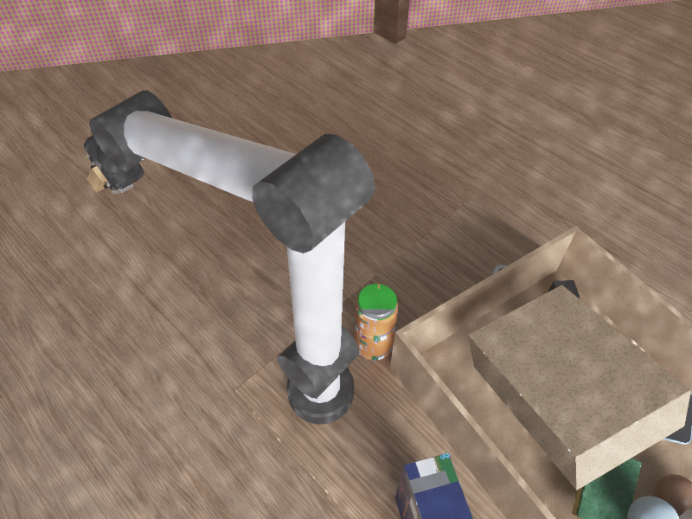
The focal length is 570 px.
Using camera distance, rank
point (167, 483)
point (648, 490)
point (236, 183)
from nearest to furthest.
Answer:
point (236, 183)
point (648, 490)
point (167, 483)

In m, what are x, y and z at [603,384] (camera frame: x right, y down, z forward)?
(0.327, 0.159, 0.727)

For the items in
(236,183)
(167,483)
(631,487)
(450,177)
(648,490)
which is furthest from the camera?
(450,177)

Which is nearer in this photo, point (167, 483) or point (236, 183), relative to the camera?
point (236, 183)

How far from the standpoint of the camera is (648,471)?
2.859ft

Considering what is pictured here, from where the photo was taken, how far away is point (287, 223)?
21.44 inches

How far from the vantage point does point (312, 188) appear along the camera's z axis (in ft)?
1.711

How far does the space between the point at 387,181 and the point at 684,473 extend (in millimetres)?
1561

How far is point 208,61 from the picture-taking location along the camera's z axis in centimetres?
273.9

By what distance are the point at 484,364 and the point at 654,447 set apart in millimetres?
319

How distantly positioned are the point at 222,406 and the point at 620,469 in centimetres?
115.8

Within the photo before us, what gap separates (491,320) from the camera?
40.74 inches

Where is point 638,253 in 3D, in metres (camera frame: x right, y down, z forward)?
(1.043, -0.020, 2.036)

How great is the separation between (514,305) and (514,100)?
1.771 metres

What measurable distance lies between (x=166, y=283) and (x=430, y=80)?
153.6 centimetres

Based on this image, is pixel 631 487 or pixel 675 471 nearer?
pixel 631 487

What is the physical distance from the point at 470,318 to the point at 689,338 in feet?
1.122

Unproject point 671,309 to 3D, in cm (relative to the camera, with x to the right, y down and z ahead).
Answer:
(52.0, 7.9, 91.3)

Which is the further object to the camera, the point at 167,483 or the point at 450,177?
the point at 450,177

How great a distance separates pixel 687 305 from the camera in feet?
6.242

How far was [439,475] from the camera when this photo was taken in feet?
2.362

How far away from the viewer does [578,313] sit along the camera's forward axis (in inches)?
32.30

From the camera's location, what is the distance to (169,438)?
1618 millimetres
